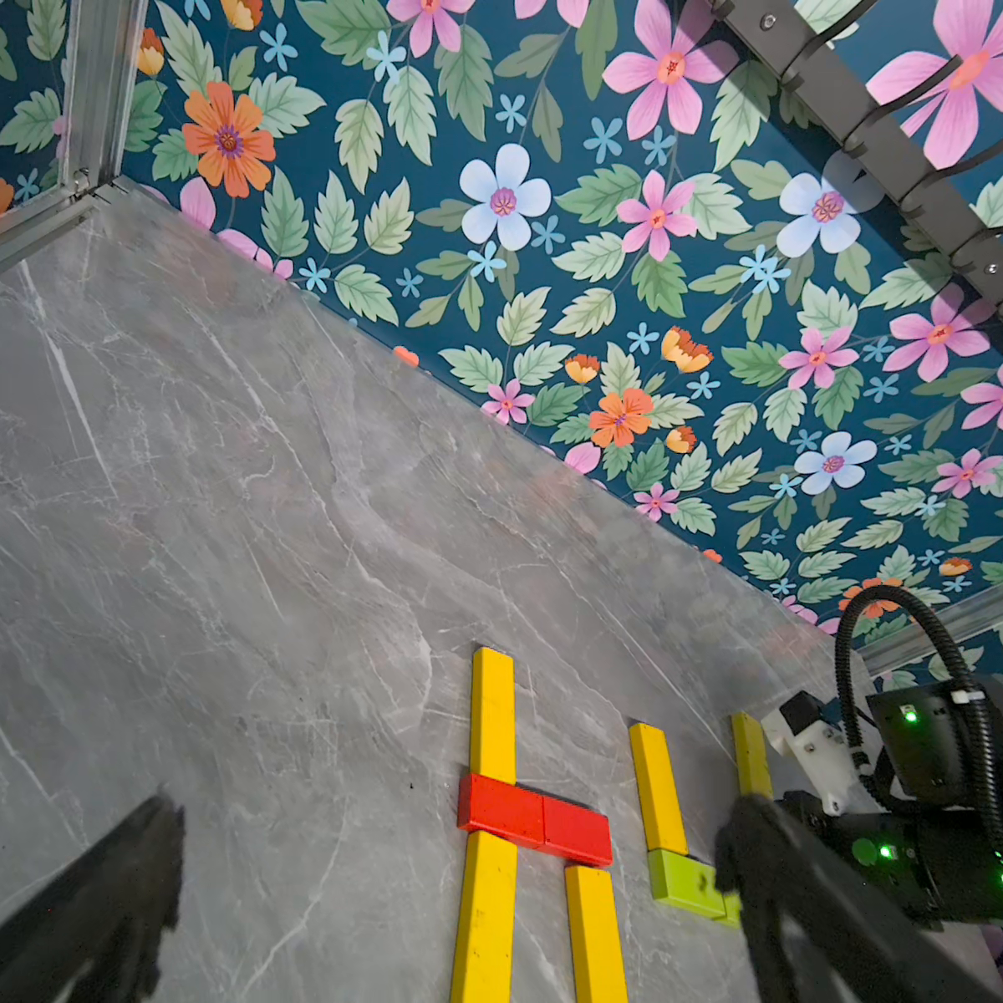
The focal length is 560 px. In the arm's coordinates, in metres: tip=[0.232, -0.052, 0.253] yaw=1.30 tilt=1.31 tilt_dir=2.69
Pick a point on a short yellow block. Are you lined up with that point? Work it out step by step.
Short yellow block: at (490, 666)
Going straight down, the gripper lands at: (157, 996)
Error right in the picture ~ 0.163 m
Error up in the picture ~ 0.185 m
Picture right, in the arm's axes = (cos(yaw), sin(yaw)) = (cos(1.30), sin(1.30)) = (0.267, 0.964)
Picture up, in the arm's axes = (-sin(yaw), cos(yaw)) = (-0.964, 0.267)
Move = error right * picture right + error up * picture up = 0.163 * (0.267, 0.964) + 0.185 * (-0.964, 0.267) = (-0.135, 0.207) m
Goal = tip + move = (0.232, -0.052) + (-0.135, 0.207) = (0.097, 0.155) m
Distance to move = sqrt((-0.135)**2 + 0.207**2) = 0.247 m
Lined up (within 0.02 m)? 0.247 >= 0.02, so no
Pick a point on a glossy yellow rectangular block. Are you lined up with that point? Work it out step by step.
Glossy yellow rectangular block: at (485, 945)
Going straight down, the gripper lands at: (157, 996)
Error right in the picture ~ 0.160 m
Error up in the picture ~ 0.028 m
Picture right, in the arm's axes = (cos(yaw), sin(yaw)) = (cos(1.30), sin(1.30)) = (0.267, 0.964)
Picture up, in the arm's axes = (-sin(yaw), cos(yaw)) = (-0.964, 0.267)
Move = error right * picture right + error up * picture up = 0.160 * (0.267, 0.964) + 0.028 * (-0.964, 0.267) = (0.016, 0.162) m
Goal = tip + move = (0.232, -0.052) + (0.016, 0.162) = (0.248, 0.110) m
Distance to move = sqrt(0.016**2 + 0.162**2) = 0.163 m
Lined up (within 0.02 m)? 0.163 >= 0.02, so no
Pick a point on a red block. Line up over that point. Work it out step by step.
Red block: at (501, 809)
Going straight down, the gripper lands at: (157, 996)
Error right in the picture ~ 0.172 m
Error up in the picture ~ 0.094 m
Picture right, in the arm's axes = (cos(yaw), sin(yaw)) = (cos(1.30), sin(1.30)) = (0.267, 0.964)
Picture up, in the arm's axes = (-sin(yaw), cos(yaw)) = (-0.964, 0.267)
Move = error right * picture right + error up * picture up = 0.172 * (0.267, 0.964) + 0.094 * (-0.964, 0.267) = (-0.045, 0.191) m
Goal = tip + move = (0.232, -0.052) + (-0.045, 0.191) = (0.187, 0.139) m
Distance to move = sqrt((-0.045)**2 + 0.191**2) = 0.196 m
Lined up before the move (within 0.02 m)? 0.196 >= 0.02, so no
